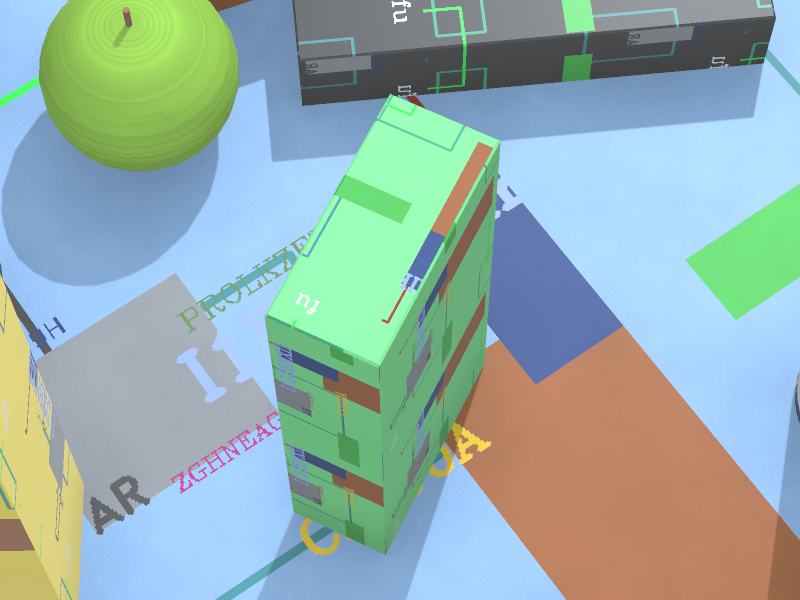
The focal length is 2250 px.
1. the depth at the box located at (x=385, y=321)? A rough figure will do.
Roughly 0.66 m
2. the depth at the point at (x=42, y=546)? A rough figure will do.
Roughly 0.73 m
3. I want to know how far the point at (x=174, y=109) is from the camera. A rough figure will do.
Roughly 0.83 m
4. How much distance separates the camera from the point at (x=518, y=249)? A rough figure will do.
Roughly 0.87 m
